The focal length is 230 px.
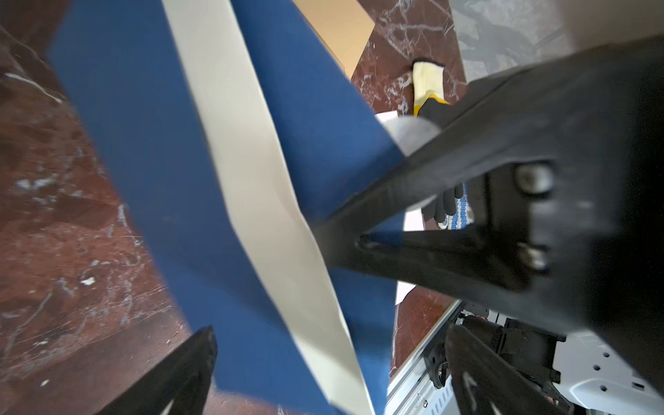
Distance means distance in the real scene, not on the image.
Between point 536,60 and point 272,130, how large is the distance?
61.7 cm

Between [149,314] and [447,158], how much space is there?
0.793 ft

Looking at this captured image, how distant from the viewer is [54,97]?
6.52 inches

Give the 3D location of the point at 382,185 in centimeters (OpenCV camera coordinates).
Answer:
(1.6, -0.6, 7.0)

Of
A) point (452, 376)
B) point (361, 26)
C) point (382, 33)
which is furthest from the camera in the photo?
point (382, 33)

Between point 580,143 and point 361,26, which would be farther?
point 361,26

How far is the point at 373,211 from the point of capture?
72 millimetres

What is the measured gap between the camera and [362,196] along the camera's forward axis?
0.07 metres

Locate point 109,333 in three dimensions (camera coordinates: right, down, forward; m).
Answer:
(-0.169, 0.091, 0.177)

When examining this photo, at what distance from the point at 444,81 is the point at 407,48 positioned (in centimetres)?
10.3

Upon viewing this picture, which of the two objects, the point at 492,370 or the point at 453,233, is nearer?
the point at 492,370

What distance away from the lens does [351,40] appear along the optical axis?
1.028 ft

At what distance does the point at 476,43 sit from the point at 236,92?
64.2 cm

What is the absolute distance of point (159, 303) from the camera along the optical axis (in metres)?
0.20

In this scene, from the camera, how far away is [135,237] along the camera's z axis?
0.614 feet

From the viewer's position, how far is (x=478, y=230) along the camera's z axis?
8.8 cm

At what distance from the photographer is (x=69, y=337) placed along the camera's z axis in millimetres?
166

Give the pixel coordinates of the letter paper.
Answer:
(252, 162)
